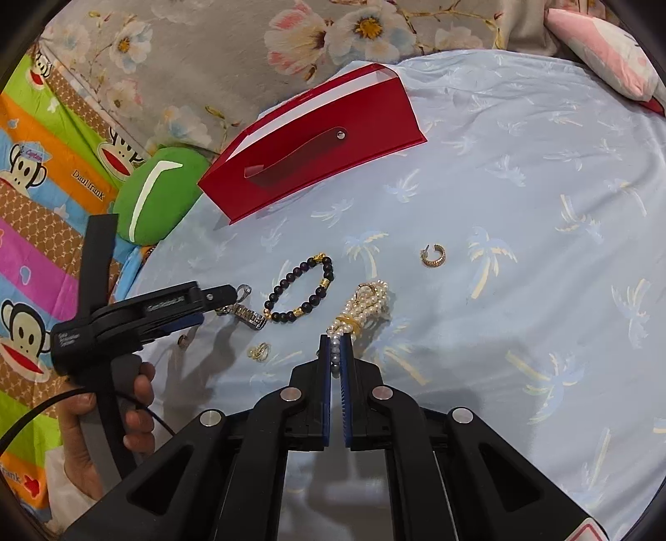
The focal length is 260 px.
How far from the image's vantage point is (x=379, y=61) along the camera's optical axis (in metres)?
0.467

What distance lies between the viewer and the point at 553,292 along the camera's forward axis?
4.54 inches

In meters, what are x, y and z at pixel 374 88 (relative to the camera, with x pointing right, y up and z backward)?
(0.045, 0.216, -0.231)

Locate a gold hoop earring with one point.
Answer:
(435, 255)

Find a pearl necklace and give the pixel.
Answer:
(369, 304)

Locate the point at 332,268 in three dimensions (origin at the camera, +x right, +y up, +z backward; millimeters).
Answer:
(-2, 9, -214)

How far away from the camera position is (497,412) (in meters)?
0.099

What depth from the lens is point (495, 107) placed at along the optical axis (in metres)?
0.248

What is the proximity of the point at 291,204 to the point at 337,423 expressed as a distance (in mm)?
271

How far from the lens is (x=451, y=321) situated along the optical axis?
0.143 metres

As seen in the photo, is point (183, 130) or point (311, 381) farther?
point (183, 130)

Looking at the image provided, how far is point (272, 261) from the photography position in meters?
0.268

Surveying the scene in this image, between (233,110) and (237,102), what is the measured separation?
30mm

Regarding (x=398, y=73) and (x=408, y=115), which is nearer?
(x=408, y=115)

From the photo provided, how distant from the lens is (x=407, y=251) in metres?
0.191

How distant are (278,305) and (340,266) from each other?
0.064 meters

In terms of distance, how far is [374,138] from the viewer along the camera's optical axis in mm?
284

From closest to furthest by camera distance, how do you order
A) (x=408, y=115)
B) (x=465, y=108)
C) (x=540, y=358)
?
1. (x=540, y=358)
2. (x=408, y=115)
3. (x=465, y=108)

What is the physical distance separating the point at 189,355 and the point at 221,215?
0.986 feet
